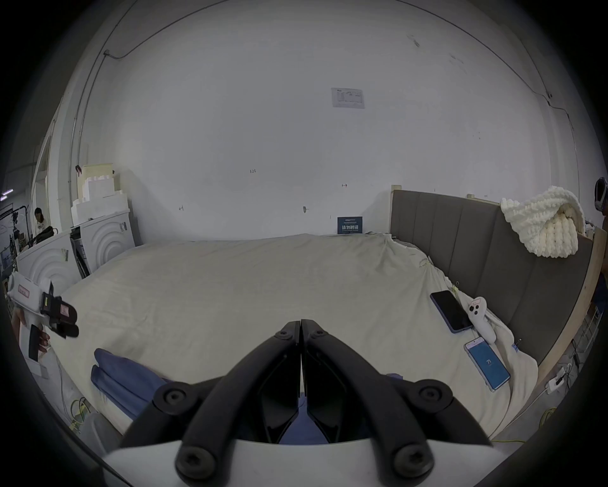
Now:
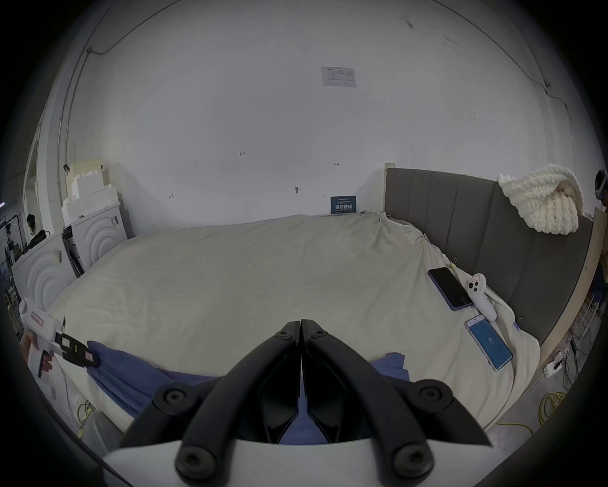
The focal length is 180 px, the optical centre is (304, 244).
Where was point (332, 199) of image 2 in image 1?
[339, 219]
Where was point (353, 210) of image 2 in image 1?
[360, 231]
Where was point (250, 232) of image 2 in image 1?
[257, 250]
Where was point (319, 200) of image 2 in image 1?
[326, 219]
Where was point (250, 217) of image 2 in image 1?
[258, 234]
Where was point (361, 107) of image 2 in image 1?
[369, 129]
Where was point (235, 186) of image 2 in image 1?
[244, 203]
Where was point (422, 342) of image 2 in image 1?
[421, 364]
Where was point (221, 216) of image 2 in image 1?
[229, 231]
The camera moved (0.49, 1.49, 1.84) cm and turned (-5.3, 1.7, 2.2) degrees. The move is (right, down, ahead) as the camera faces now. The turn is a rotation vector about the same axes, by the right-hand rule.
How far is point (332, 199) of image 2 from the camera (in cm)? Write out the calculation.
Match in image 1: (339, 219)
Lens distortion: small
Corrected for the turn = (339, 219) rotated by (5.3, -1.7, -2.2) degrees = (333, 201)
Disparity in y = 201 - 199 = 2 px, too small to triangulate
Estimated depth ~ 118.4 cm
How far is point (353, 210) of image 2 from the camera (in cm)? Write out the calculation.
Match in image 1: (360, 231)
Lens distortion: small
Corrected for the turn = (360, 231) rotated by (5.3, -1.7, -2.2) degrees = (354, 212)
Disparity in y = 212 - 210 = 2 px, too small to triangulate
Estimated depth ~ 121.6 cm
